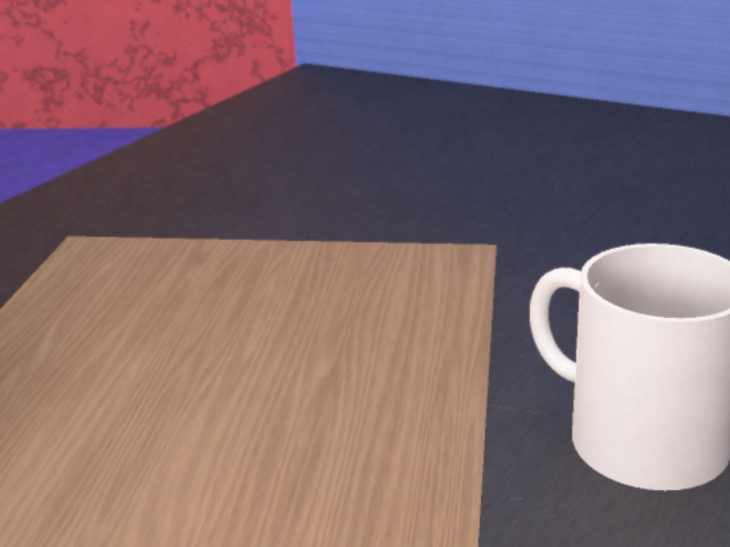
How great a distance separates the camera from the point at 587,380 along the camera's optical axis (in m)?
0.501

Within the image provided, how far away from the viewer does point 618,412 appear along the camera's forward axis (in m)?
0.489

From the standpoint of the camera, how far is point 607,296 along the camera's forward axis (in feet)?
1.738

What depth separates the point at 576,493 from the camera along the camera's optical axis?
1.640ft

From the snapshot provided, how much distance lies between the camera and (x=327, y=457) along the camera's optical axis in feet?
1.748

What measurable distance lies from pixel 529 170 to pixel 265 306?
305 millimetres

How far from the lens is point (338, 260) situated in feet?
2.415

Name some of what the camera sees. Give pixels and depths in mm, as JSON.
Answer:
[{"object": "mug", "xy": [652, 366], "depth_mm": 469}]

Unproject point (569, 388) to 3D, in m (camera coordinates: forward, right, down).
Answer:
(0.580, 0.115, 0.065)

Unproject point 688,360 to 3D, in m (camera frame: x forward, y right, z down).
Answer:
(0.465, 0.147, 0.040)

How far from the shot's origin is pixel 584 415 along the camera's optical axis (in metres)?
0.511

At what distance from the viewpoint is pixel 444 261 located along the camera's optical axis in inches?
28.60

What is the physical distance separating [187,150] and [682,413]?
1.974 feet

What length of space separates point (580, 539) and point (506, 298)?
230mm
